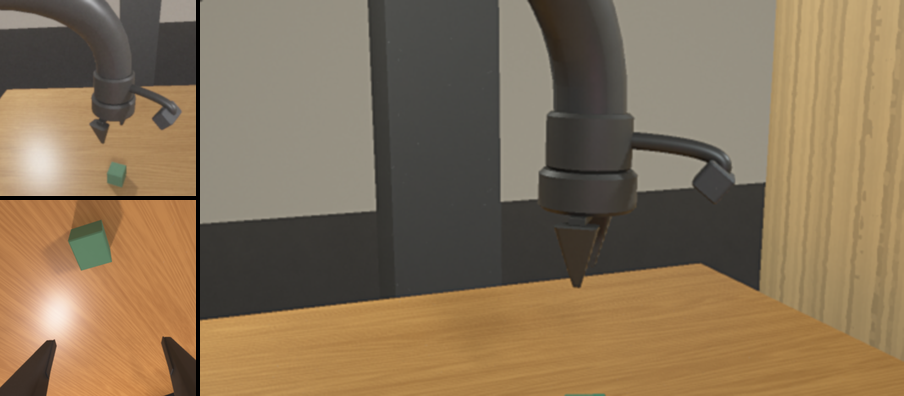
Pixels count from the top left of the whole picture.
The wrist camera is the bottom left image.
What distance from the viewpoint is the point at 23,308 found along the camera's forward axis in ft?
0.963

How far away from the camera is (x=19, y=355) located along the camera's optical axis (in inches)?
14.44

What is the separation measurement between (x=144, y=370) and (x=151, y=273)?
24.7cm

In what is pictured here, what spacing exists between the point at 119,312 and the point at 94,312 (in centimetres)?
4.0

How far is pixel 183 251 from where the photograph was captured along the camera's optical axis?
237 mm

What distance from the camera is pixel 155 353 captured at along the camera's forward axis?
0.373m

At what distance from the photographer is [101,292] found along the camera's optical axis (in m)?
0.277

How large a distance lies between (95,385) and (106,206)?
0.386 m

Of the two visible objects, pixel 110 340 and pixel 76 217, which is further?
pixel 110 340

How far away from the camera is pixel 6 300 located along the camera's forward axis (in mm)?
283

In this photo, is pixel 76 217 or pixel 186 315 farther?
pixel 186 315

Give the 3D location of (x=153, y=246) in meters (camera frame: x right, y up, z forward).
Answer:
(0.069, 0.063, 0.233)

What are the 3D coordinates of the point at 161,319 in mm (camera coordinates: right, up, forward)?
(105, -36, 313)

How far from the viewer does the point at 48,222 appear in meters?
0.216

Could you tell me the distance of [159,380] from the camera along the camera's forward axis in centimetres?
43.9

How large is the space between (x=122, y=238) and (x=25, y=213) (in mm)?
109

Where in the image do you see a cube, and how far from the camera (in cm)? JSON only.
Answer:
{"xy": [90, 245], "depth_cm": 19.5}
